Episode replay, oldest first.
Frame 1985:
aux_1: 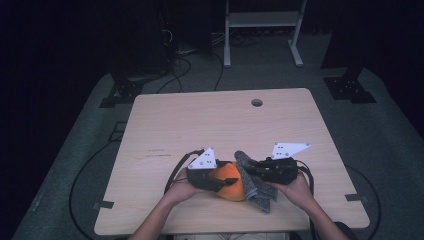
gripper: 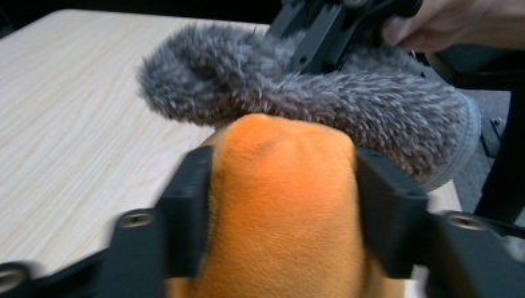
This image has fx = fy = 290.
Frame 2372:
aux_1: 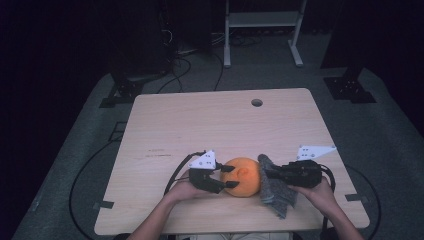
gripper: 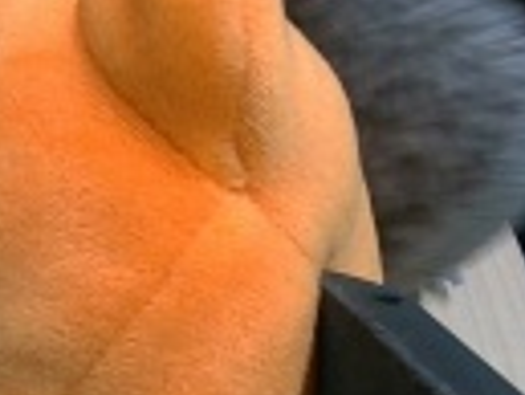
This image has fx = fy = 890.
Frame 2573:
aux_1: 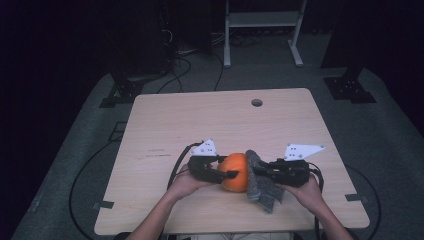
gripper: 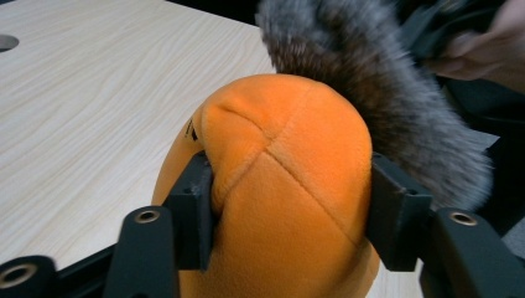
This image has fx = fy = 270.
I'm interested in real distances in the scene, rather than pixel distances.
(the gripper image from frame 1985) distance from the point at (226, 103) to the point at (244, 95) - 0.007 m
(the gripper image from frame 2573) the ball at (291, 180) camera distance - 0.076 m
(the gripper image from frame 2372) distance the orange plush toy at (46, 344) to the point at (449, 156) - 0.093 m
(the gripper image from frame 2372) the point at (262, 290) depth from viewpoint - 0.088 m
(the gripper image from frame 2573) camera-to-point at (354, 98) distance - 0.118 m
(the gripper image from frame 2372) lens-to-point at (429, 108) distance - 0.158 m
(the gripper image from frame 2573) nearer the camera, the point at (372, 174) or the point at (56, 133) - the point at (372, 174)
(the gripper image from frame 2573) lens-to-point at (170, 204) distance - 0.071 m
